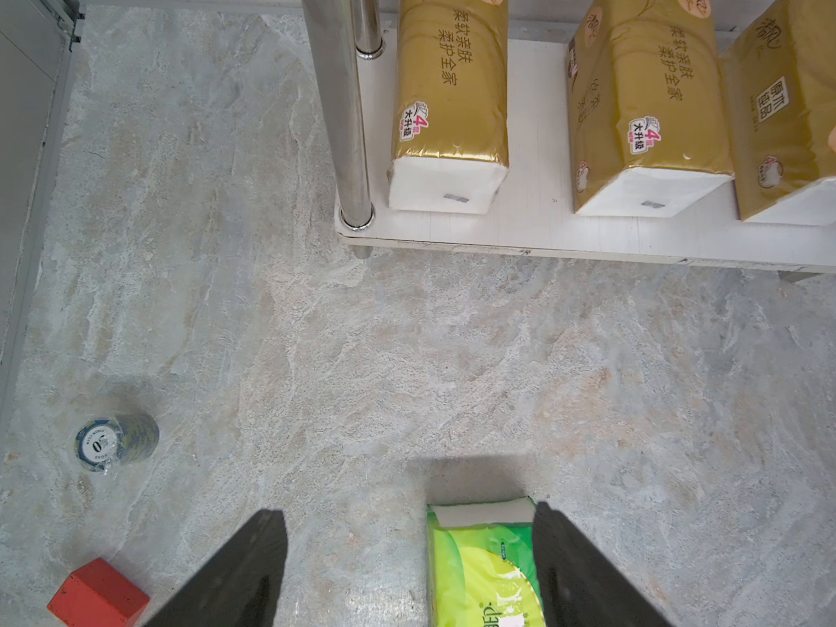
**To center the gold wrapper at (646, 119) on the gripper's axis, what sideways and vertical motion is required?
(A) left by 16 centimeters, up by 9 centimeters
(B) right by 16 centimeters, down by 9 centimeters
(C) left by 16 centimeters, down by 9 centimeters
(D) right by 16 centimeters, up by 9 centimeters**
D

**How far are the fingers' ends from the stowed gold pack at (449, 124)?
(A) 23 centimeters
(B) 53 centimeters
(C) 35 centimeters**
A

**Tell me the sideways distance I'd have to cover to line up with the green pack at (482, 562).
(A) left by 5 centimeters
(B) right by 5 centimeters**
B

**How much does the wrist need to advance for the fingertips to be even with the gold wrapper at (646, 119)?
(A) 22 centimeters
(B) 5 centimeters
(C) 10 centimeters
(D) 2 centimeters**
A

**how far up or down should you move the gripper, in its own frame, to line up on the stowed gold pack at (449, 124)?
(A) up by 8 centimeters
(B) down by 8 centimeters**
A

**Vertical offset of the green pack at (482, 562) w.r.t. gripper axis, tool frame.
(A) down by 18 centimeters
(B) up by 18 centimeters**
A

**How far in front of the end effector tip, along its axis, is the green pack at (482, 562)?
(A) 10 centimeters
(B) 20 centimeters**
A

